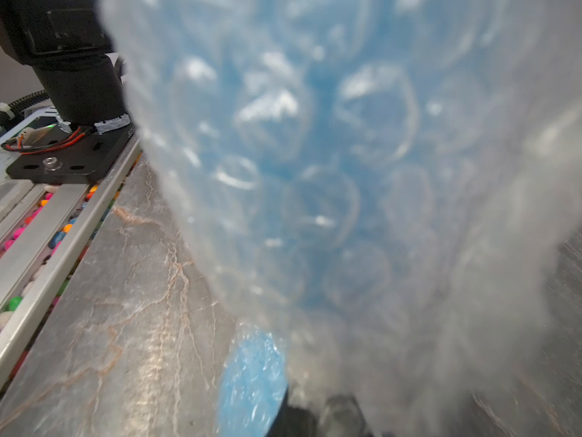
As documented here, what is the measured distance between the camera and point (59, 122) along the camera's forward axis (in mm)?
292

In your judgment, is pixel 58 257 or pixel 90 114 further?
pixel 90 114

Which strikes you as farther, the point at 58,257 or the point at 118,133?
the point at 118,133

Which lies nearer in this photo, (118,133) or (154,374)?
(154,374)

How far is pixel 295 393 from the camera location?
0.068m

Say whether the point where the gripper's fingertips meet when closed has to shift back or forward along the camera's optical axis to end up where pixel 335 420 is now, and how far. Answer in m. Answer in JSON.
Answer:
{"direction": "back", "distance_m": 0.036}

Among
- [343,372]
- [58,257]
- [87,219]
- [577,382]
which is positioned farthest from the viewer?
[87,219]

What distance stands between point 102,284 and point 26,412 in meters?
0.065

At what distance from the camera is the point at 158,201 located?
0.235m

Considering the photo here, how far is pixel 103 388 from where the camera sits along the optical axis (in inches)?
5.54

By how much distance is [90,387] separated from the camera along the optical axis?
14.1 cm

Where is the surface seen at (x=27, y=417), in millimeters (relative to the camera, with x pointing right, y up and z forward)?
(-124, -88, 133)

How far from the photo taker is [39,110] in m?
0.321

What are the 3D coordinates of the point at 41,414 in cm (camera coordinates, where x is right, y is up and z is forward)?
(-11.9, -8.8, 13.4)

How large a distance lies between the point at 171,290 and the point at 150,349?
35mm

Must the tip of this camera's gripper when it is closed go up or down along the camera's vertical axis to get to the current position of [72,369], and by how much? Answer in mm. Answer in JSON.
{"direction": "down", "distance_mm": 27}

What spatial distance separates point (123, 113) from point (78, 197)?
111 millimetres

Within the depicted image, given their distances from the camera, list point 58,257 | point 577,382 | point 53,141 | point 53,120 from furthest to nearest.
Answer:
1. point 53,120
2. point 53,141
3. point 58,257
4. point 577,382

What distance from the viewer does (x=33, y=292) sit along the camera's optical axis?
17.7 centimetres

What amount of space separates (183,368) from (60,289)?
0.102 meters

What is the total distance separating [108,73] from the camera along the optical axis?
266 mm

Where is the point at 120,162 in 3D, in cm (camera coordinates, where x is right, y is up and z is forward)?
(-17.4, 5.4, 27.2)

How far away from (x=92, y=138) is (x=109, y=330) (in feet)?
0.691

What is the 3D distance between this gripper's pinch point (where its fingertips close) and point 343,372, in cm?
1.3

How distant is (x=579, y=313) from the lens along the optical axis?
0.172 m

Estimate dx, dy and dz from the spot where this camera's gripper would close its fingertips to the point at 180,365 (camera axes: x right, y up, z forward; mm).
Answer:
(-72, -29, 52)

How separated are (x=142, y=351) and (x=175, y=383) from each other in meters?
0.027
